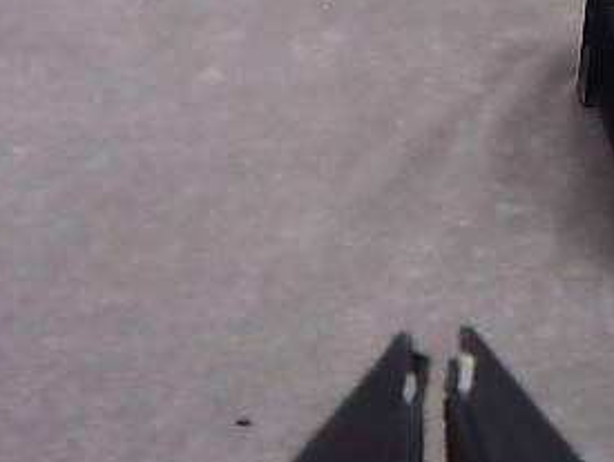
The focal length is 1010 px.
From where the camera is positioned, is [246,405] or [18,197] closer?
[246,405]

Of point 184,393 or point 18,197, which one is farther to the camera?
point 18,197

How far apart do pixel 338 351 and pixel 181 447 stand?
48mm

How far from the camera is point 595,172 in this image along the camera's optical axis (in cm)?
33.7

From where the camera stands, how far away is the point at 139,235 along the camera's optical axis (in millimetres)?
329

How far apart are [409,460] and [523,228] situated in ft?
0.75

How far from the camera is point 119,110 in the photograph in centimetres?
38.9

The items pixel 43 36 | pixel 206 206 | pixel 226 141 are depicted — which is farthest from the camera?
pixel 43 36

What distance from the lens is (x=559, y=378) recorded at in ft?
0.88

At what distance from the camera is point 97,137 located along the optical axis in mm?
376

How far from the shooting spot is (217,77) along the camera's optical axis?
1.319 ft

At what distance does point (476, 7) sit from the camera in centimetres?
43.7

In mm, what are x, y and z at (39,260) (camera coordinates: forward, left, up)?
(324, 80, -8)

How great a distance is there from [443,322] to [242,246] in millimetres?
70

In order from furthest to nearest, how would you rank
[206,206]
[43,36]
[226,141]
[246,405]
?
[43,36] > [226,141] > [206,206] > [246,405]

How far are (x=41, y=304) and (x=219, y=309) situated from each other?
52 mm

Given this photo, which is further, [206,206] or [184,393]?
[206,206]

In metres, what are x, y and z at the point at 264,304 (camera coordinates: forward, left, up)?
(0.301, 0.012, -0.021)

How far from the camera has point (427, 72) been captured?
395mm

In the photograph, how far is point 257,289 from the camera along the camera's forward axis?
0.31 m

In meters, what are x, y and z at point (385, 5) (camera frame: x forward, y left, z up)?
(0.441, -0.034, 0.100)

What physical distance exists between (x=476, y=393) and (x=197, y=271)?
0.21 meters
